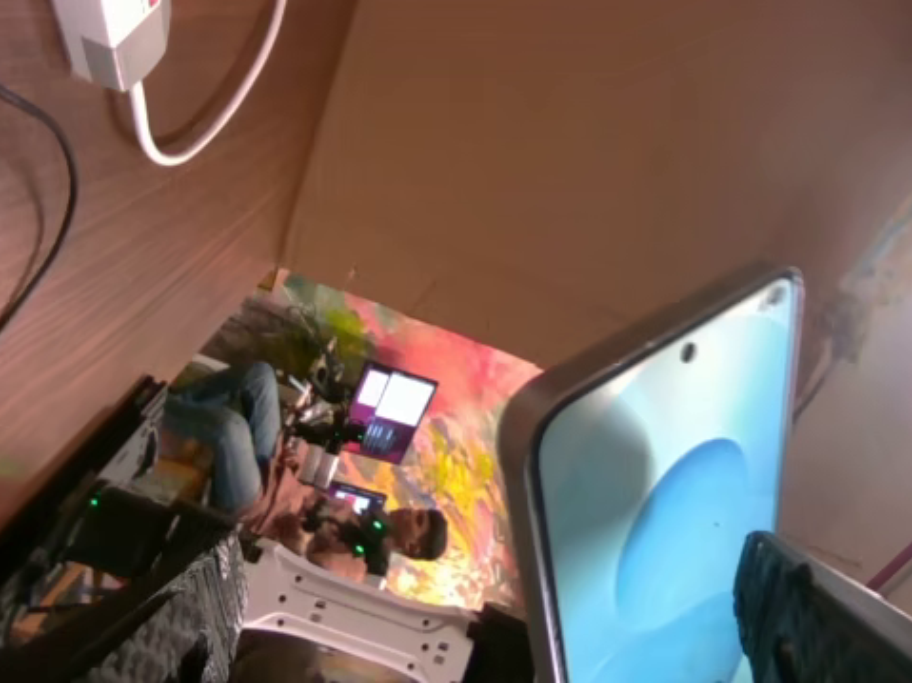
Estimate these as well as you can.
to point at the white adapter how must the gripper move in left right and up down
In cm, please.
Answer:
17.9 cm left, 7.9 cm up
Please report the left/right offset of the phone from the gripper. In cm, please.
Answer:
2.4 cm right
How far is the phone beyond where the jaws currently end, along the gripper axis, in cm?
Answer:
1.2 cm
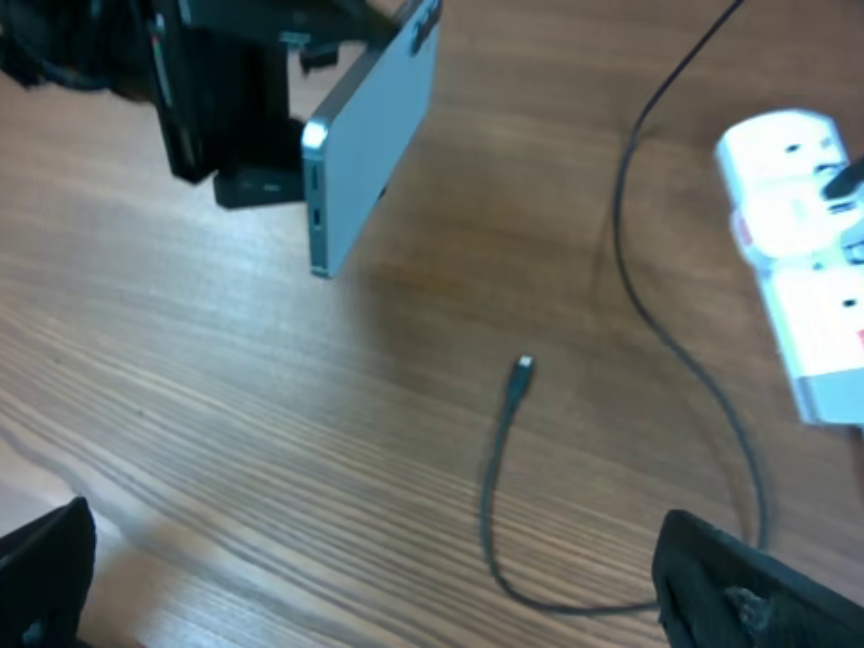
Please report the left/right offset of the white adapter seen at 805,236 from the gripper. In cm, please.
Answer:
25.4 cm right
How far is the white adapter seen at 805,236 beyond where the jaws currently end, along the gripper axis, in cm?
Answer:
26.3 cm
